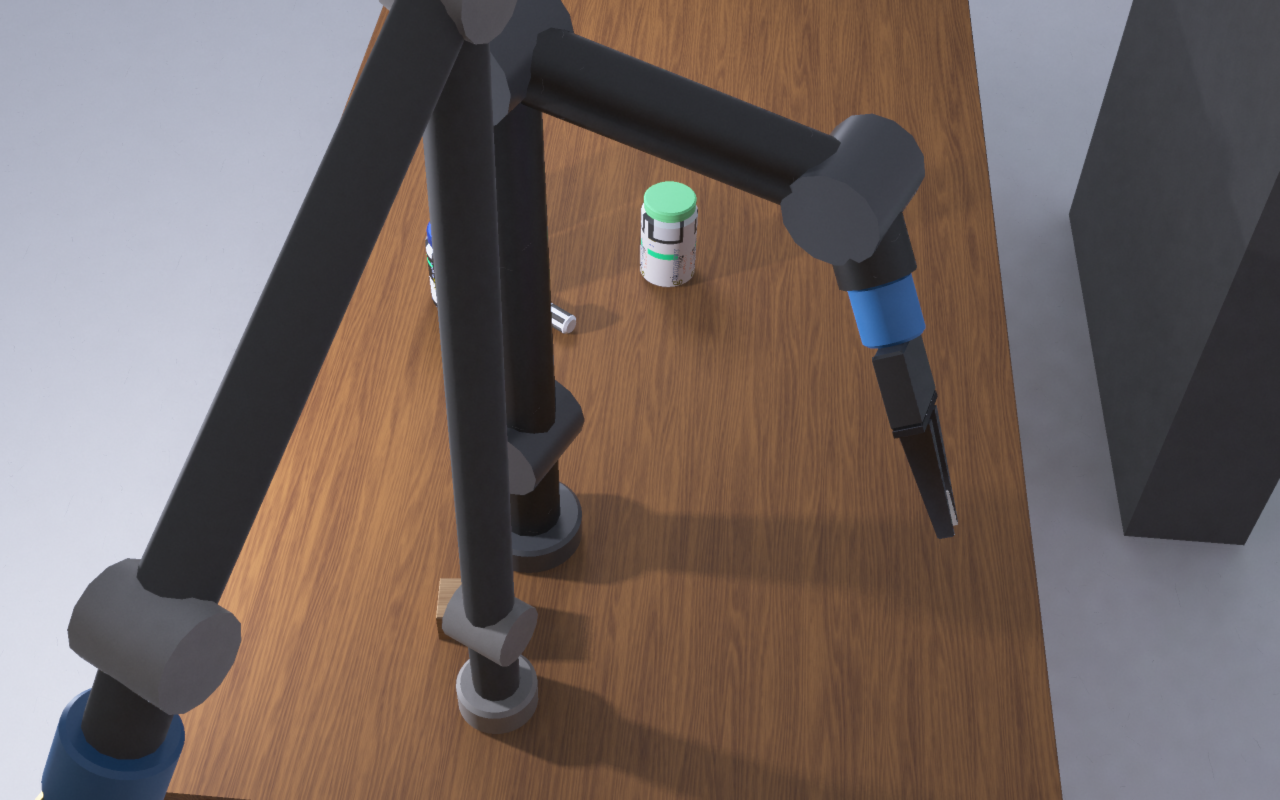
Need depth of the spot at pixel (x=419, y=373) from the camera. Measure in meters.
Answer: 1.64
Guess how far the spot at pixel (x=558, y=440) is from the lens. Measure in meters.
Answer: 1.36
Tell me the distance from the viewpoint to the spot at pixel (x=507, y=650). Measure in meters.
Answer: 1.24
Which lies at a shorter distance from the camera: the spot at pixel (x=630, y=37) or the spot at pixel (x=531, y=674)?
Answer: spot at pixel (x=531, y=674)
what's the real distance the spot at pixel (x=540, y=373) to the jar located at (x=668, y=234)
Measure in meters.
Answer: 0.44
At what distance from the camera does the jar located at (x=668, y=234) appear? Measure in meters.
Answer: 1.68
In terms of distance from the camera, does the spot at pixel (x=540, y=373) exceed the spot at pixel (x=380, y=510)?
Answer: Nope
Estimate how far the spot at pixel (x=531, y=674) lies from the spot at pixel (x=380, y=510) in the physical scene. Measure in meters.
Answer: 0.28
